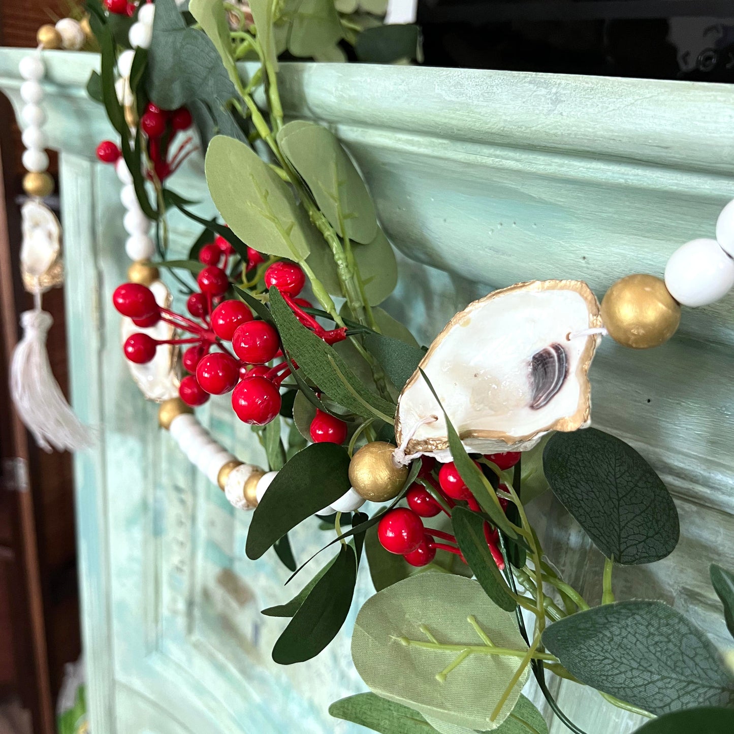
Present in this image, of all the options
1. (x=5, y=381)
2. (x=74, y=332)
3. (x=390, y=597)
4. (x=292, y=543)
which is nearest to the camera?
(x=390, y=597)

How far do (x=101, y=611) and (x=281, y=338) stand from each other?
71 centimetres

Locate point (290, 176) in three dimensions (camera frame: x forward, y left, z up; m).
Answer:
(0.32, 0.04, 0.10)

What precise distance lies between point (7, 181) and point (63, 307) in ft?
0.67

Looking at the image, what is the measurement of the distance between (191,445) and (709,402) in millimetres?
340

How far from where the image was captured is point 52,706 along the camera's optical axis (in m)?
1.03

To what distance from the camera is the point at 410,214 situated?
1.02 ft

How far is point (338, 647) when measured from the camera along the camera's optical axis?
493 mm

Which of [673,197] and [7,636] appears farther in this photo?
[7,636]

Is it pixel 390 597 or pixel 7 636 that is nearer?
pixel 390 597

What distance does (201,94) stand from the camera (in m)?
0.37

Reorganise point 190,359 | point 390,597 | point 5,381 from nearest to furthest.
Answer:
point 390,597, point 190,359, point 5,381

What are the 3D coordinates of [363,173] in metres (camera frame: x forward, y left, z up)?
(0.33, 0.00, 0.10)

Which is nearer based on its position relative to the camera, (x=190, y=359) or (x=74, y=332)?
(x=190, y=359)

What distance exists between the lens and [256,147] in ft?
1.21

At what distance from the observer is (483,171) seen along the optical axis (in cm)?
25

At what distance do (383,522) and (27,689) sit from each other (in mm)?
1015

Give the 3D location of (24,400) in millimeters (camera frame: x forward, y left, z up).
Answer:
(612, 341, -33)

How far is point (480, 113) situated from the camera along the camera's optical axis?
0.23 meters

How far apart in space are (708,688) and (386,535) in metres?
0.14

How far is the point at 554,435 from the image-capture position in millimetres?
262

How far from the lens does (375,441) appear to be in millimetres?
306

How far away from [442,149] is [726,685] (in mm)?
234
